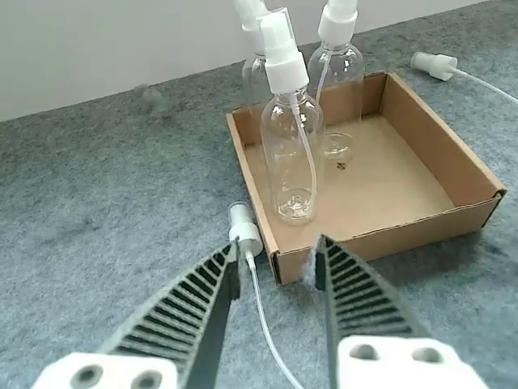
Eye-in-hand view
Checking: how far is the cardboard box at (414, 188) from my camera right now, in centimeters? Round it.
Depth: 28 centimeters.
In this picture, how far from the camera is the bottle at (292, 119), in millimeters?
Roughly 218 millimeters from the viewpoint.
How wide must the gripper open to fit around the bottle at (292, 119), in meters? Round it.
The bottle at (292, 119): about 0.04 meters.
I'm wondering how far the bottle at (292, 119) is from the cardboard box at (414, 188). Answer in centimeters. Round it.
Around 12 centimeters, point to point.
